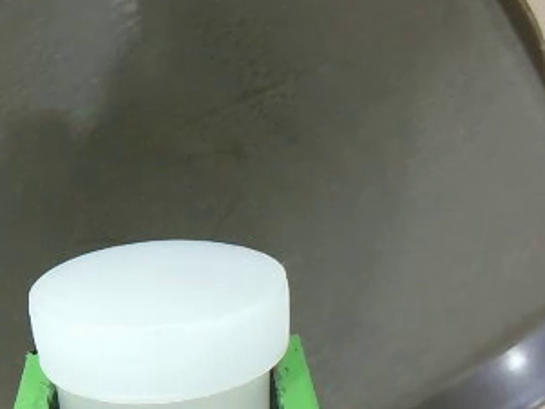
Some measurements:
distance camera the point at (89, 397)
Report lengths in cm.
Around 11.0 cm.
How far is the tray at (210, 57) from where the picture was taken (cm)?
Around 22.5 cm.
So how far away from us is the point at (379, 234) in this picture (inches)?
Around 10.0 in.
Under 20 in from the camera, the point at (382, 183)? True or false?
True.
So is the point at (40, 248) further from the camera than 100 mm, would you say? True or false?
True.
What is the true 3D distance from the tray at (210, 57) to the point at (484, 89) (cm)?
Around 10.3 cm.
